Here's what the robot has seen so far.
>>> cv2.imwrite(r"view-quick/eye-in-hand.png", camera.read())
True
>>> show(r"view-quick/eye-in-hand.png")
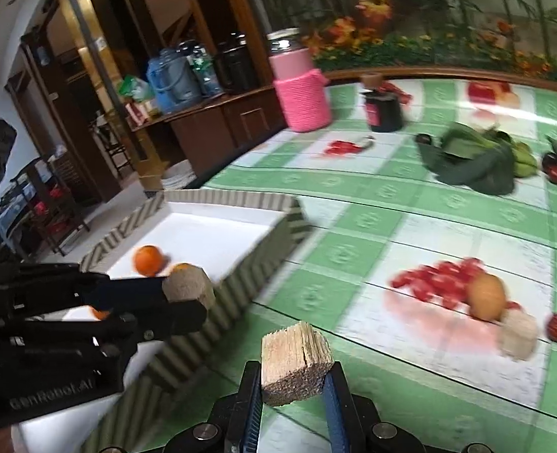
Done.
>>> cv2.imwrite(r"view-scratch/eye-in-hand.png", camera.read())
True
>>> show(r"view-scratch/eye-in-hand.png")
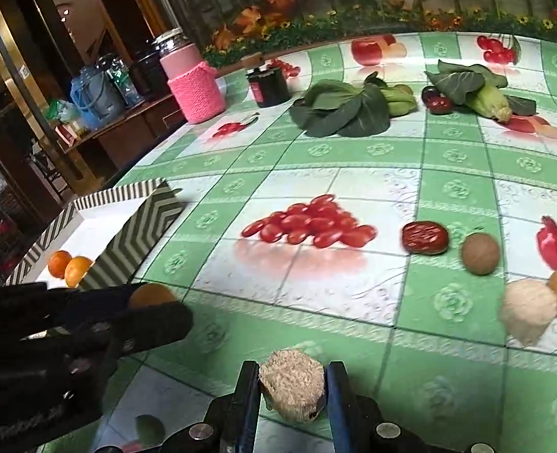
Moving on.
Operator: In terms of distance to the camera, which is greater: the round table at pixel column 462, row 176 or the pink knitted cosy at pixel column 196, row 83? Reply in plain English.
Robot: I think the pink knitted cosy.
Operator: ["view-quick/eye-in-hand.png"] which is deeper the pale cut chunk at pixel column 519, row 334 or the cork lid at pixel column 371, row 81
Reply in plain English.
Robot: The cork lid is further.
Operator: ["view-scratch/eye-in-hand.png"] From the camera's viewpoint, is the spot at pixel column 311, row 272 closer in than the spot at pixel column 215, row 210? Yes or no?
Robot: yes
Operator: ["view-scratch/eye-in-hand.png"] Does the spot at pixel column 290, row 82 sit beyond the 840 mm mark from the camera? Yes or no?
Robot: no
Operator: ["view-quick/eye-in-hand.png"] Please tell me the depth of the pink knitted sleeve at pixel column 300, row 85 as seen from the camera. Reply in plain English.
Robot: 480 mm from the camera.
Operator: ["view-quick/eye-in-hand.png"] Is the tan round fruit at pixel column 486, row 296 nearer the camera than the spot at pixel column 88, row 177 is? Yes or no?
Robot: yes
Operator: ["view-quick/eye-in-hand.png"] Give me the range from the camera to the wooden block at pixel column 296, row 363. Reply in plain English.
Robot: Close to 97 mm.
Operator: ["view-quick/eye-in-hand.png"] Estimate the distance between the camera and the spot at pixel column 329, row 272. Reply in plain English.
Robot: Maybe 233 mm.
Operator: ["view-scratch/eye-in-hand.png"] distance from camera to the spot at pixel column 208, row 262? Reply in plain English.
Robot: It's 220 mm away.
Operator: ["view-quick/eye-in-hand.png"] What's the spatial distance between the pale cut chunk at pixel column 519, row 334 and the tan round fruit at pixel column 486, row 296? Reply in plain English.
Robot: About 32 mm, straight-line.
